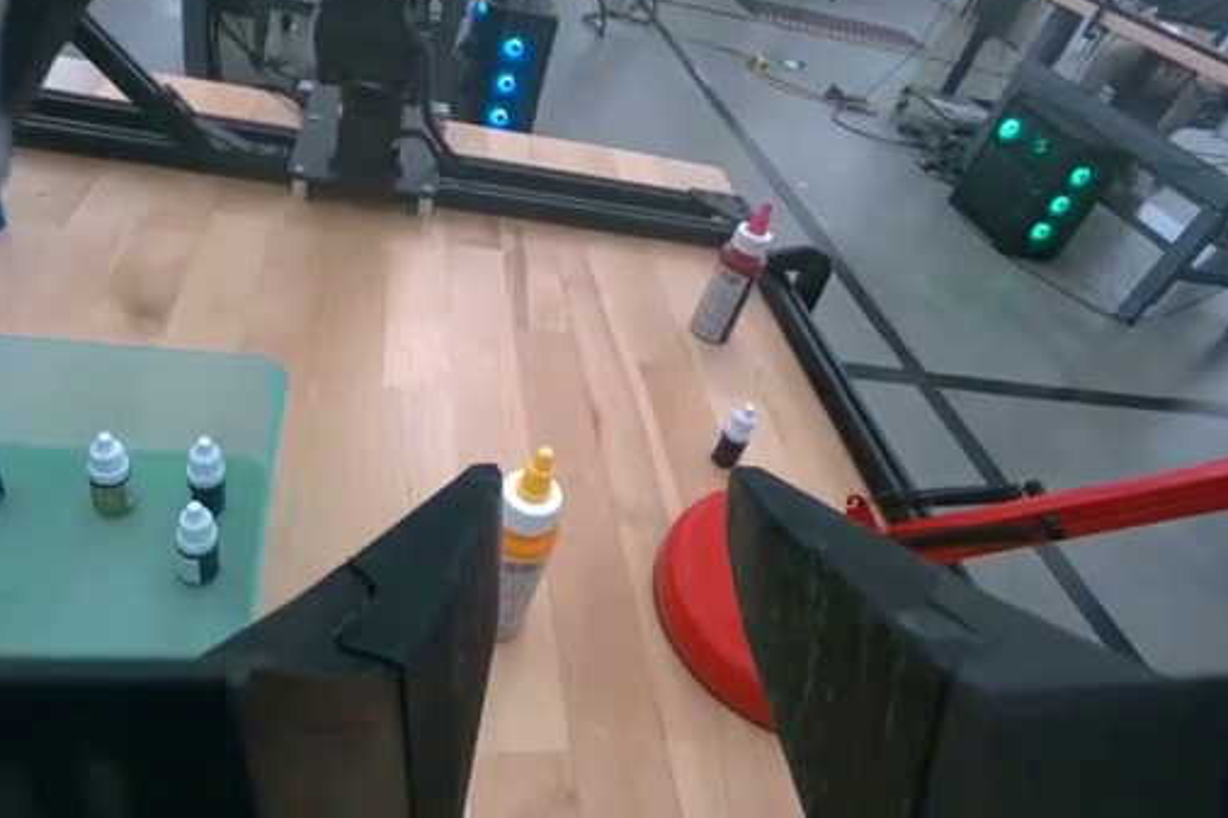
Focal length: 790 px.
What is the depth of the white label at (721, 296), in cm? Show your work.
Physical span ≈ 6.1 cm
Edge pixels: (701, 338), (734, 272)
Apparent span = sqrt((734 - 701)^2 + (338 - 272)^2) = 74 px
Depth = focal length * physical span / apparent span = 790 * 6.1 / 74 = 65.1 cm
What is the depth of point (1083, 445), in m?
2.394
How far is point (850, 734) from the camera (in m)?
0.072
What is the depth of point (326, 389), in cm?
50.5
